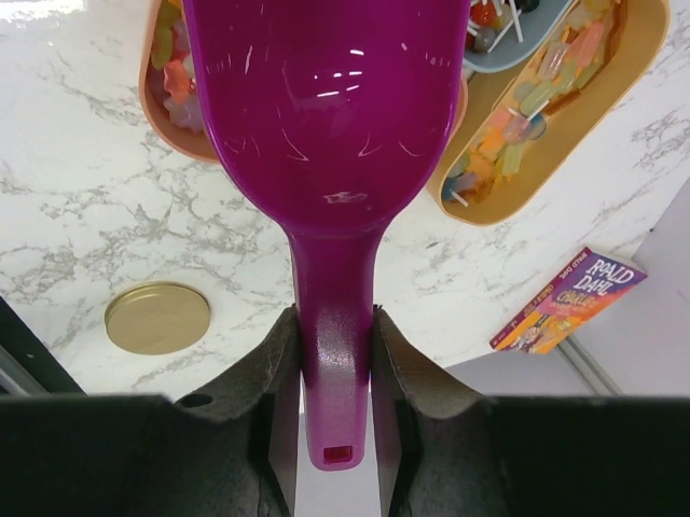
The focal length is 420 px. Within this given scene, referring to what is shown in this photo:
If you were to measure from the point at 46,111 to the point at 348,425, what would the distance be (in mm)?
237

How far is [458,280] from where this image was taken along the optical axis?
1.599 ft

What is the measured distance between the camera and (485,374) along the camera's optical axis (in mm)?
704

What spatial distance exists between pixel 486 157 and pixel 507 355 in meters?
0.485

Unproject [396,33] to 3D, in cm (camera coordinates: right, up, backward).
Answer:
(1.2, 5.0, -9.3)

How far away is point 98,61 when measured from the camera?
0.225 metres

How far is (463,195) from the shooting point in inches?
13.92

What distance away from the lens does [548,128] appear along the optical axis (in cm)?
34.5

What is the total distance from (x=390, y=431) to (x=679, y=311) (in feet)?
2.111

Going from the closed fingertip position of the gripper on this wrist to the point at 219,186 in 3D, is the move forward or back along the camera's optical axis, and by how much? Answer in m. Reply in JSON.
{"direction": "forward", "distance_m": 0.153}

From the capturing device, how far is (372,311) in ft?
0.412

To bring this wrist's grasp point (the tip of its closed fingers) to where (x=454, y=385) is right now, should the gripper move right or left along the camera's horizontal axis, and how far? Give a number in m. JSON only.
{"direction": "right", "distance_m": 0.023}

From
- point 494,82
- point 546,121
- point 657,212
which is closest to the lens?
point 494,82

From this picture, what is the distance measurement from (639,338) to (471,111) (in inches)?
20.67

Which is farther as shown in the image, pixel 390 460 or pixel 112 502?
pixel 390 460

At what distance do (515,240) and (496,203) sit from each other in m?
0.122

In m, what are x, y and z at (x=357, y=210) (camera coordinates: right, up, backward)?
(0.003, 0.012, -0.102)

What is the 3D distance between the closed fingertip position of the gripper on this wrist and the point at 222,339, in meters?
0.302

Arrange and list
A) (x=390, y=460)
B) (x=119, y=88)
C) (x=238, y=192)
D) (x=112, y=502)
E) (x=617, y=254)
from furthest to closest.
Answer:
(x=617, y=254)
(x=238, y=192)
(x=119, y=88)
(x=390, y=460)
(x=112, y=502)

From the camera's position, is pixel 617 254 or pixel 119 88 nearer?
pixel 119 88

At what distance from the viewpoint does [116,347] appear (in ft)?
1.244

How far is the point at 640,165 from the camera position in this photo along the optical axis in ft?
1.483

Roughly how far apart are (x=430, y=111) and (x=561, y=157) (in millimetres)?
291

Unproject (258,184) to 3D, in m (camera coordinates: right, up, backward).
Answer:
(-0.020, 0.017, -0.098)

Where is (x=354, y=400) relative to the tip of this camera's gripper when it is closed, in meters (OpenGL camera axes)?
(0.005, -0.024, 0.016)

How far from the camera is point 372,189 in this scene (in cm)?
10.1

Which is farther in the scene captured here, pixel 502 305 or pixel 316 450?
pixel 502 305
